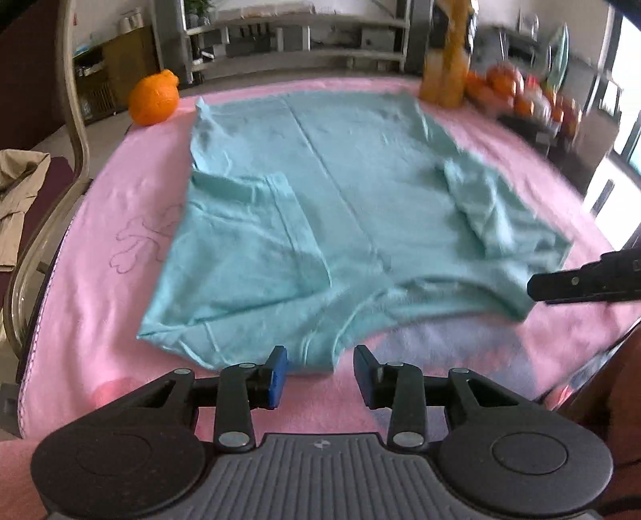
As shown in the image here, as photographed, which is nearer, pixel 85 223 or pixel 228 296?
pixel 228 296

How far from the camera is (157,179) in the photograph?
0.993ft

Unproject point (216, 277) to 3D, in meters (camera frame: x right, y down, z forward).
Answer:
(-0.077, -0.004, 0.208)

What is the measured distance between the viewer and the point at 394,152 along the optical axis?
333 mm

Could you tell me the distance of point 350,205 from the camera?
0.868 feet

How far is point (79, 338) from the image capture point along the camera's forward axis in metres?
0.176

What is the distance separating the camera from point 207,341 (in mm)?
178

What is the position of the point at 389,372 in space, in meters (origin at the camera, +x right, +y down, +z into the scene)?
(0.023, 0.031, 0.100)

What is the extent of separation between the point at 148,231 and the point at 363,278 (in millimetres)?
204

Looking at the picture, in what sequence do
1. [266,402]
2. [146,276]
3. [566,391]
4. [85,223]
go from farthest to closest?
[85,223], [146,276], [566,391], [266,402]

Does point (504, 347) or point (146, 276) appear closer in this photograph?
point (504, 347)

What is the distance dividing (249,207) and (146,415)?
210 mm

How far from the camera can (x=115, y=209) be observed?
273 mm

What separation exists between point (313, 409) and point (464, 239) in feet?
0.626

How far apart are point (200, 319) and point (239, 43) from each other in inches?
93.03

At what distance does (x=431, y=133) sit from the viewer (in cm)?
36.1

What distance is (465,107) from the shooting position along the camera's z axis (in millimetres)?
469
